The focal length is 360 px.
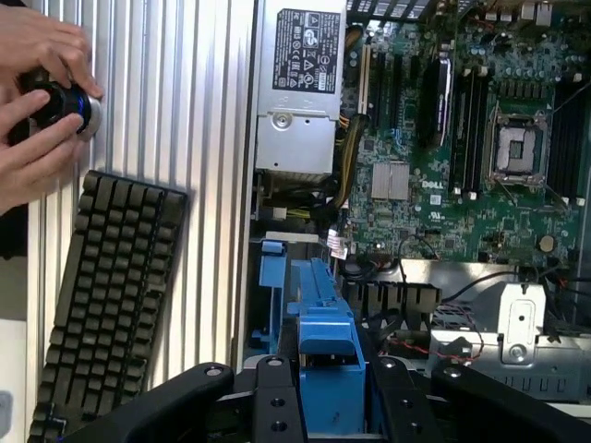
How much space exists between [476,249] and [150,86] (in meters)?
0.461

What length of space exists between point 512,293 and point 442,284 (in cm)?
10.2

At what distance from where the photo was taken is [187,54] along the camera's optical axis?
45.5 cm

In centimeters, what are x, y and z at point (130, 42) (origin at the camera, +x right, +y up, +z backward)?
(-20.7, 23.0, -45.3)

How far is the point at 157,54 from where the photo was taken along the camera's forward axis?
45.4 centimetres

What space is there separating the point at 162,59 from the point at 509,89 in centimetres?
43.1

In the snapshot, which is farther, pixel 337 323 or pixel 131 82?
pixel 131 82

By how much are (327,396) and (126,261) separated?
38.3 centimetres

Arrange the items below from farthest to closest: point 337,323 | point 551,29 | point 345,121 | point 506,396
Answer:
point 551,29 > point 345,121 > point 337,323 > point 506,396

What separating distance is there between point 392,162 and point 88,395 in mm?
469

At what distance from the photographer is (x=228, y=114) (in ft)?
1.514

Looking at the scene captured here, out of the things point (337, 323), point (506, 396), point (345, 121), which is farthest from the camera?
point (345, 121)

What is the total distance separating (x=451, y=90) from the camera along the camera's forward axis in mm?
371

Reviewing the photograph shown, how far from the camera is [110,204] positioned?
0.433 m

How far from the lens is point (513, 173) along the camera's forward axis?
1.467 feet

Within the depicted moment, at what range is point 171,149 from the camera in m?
0.464

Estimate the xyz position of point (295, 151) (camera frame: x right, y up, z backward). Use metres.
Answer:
(0.000, 0.060, -0.296)

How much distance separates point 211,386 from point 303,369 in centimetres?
3.1

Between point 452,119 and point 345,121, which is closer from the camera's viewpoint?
point 345,121

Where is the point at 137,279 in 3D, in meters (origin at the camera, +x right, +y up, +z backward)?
(-0.188, -0.064, -0.431)

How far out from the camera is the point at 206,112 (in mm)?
462

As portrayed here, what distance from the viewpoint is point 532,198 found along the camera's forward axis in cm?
45.2

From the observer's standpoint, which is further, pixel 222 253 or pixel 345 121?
pixel 222 253
